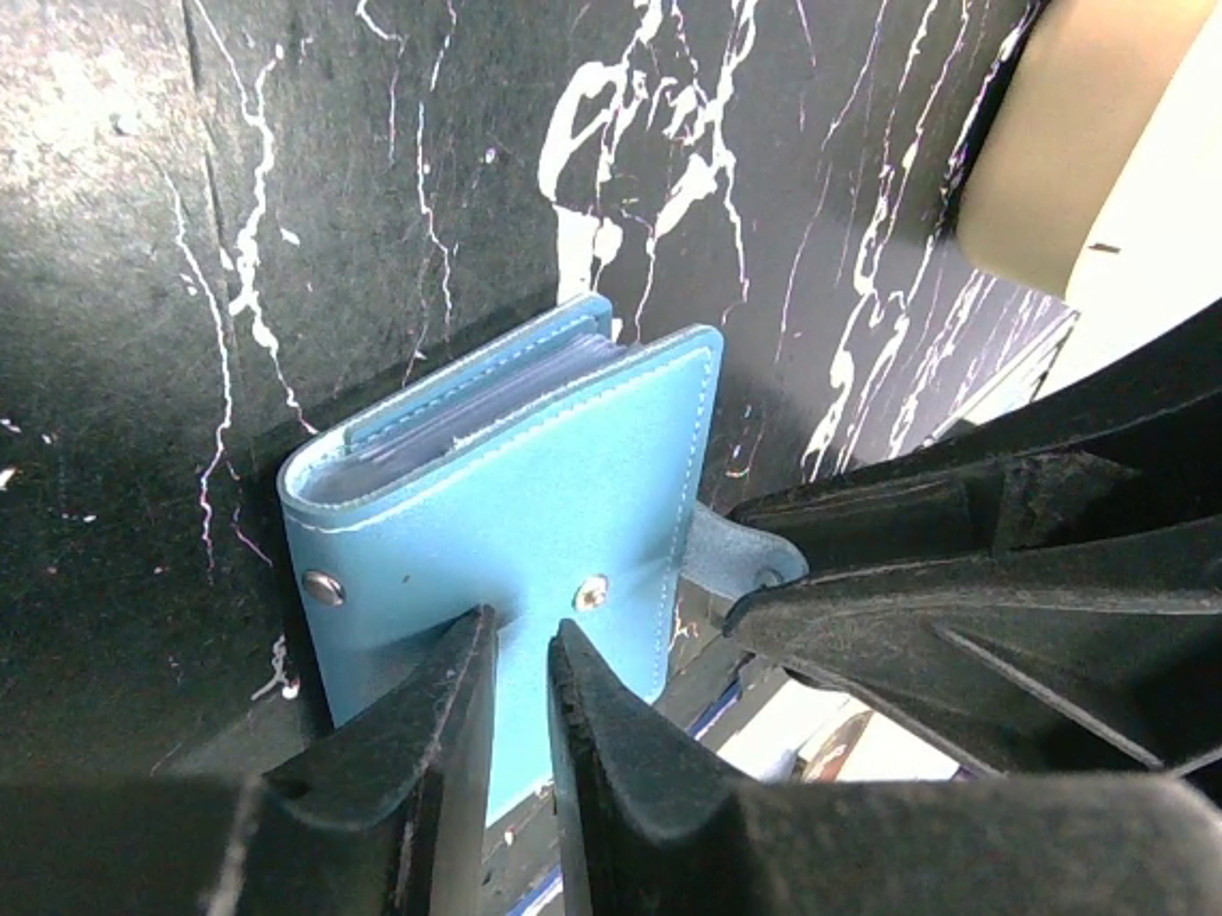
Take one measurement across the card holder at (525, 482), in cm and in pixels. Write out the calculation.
Physical size ≈ 8.0 cm
Opposite edges: (321, 673), (701, 467)
Size in pixels = √((701 - 321)² + (673 - 467)²) = 432 px
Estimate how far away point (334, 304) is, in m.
0.11
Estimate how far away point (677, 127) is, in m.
0.14
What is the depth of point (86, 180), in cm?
7.9
